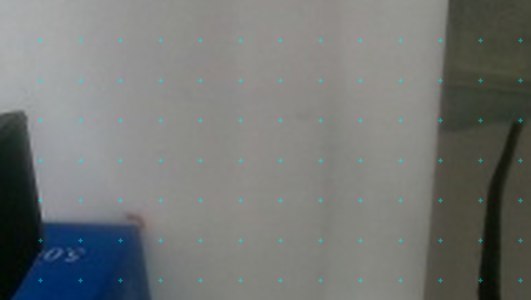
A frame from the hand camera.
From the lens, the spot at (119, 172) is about 0.292 meters away.
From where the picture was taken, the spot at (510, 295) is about 1.121 meters away.
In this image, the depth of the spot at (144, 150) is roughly 0.286 meters.
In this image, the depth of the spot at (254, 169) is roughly 0.285 meters.
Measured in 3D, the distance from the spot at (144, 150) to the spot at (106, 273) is 0.059 meters.
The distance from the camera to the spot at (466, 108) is 0.390 meters.
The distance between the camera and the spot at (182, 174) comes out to 0.290 meters.
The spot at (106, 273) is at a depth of 0.271 meters.
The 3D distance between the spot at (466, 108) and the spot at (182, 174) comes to 0.202 meters.
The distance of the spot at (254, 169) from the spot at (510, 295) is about 0.989 meters.
